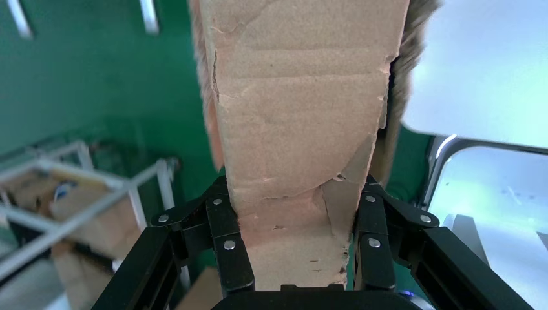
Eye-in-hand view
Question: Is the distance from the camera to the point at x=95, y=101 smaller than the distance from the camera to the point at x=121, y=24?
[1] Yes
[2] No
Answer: 2

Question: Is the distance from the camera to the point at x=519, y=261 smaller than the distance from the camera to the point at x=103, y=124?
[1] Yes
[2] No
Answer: 1

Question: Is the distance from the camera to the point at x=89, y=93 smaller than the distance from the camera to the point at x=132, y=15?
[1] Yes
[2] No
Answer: 2

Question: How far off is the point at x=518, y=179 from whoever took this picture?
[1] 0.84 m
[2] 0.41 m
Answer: 1

